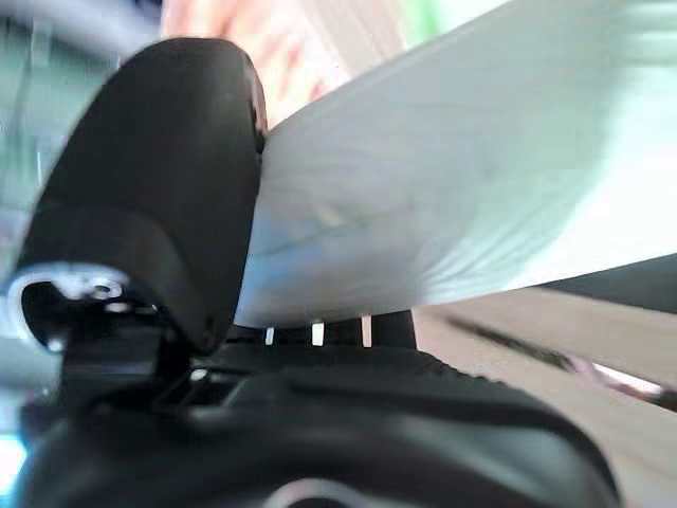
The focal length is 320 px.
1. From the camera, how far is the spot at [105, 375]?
Roughly 5.3 centimeters.
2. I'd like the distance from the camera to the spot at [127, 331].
5.5 centimeters or so.
